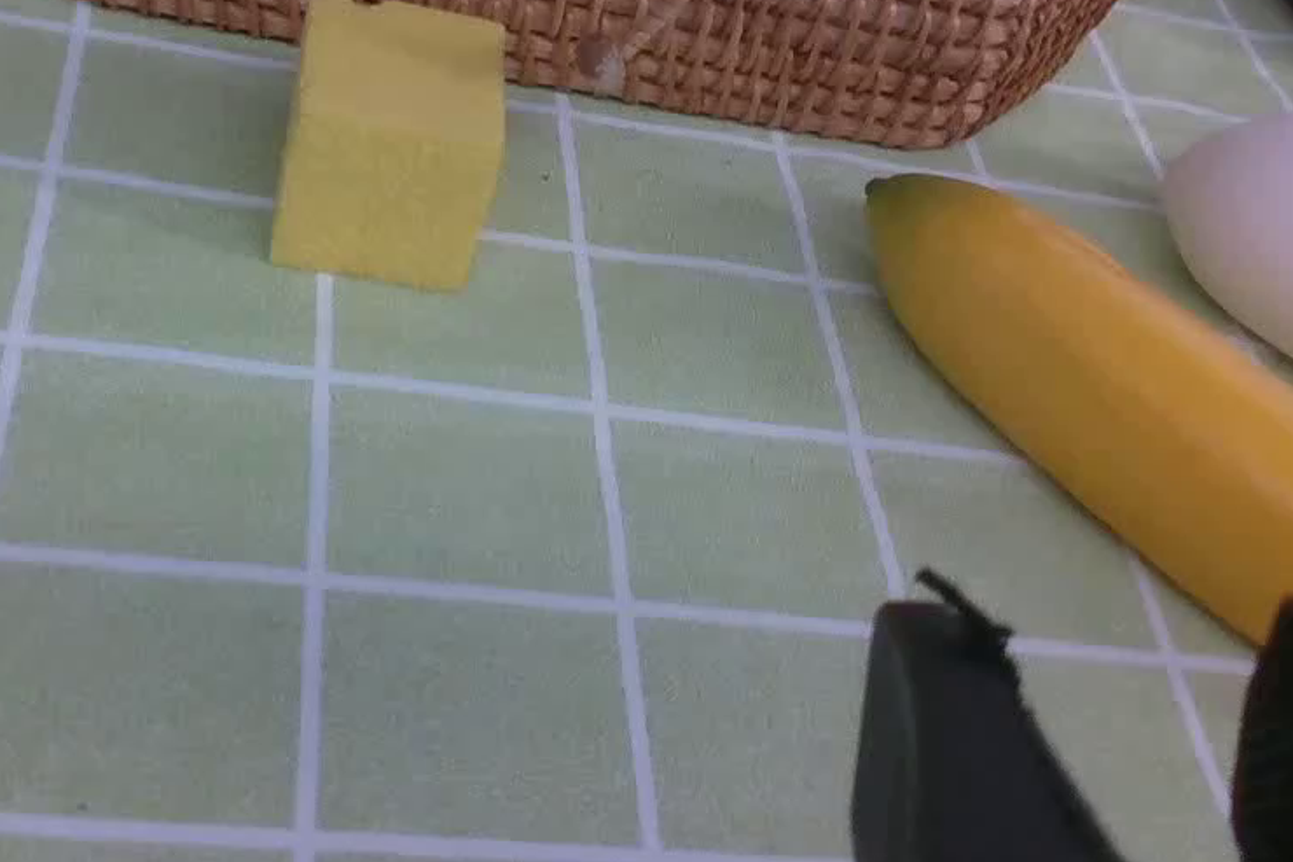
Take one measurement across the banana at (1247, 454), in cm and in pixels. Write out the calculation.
Real size: about 3.7 cm
Edges: (1169, 578), (1290, 386)
Apparent size = sqrt((1290 - 1169)^2 + (578 - 386)^2) = 227 px
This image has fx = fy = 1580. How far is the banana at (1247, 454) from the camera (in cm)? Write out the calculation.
Distance from the camera = focal length * real size / apparent size = 1580 * 3.7 / 227 = 25.8 cm
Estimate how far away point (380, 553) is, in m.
0.229
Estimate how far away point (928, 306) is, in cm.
28.0
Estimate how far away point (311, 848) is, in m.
0.195
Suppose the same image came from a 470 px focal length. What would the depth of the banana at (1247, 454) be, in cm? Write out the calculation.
Distance from the camera = focal length * real size / apparent size = 470 * 3.7 / 227 = 7.7 cm
